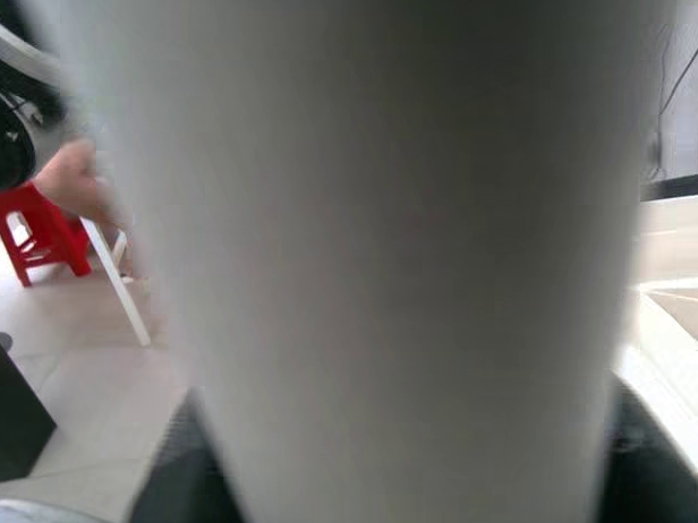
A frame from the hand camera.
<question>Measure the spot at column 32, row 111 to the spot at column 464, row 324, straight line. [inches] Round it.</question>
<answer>around 9 in</answer>
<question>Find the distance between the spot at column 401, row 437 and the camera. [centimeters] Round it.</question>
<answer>around 6 cm</answer>
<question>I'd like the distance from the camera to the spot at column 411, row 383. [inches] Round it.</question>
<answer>around 2 in</answer>
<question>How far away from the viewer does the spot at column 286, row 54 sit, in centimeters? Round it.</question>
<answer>around 4 cm</answer>
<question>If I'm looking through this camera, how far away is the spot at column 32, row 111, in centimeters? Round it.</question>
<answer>around 21 cm</answer>
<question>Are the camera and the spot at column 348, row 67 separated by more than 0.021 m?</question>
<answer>yep</answer>
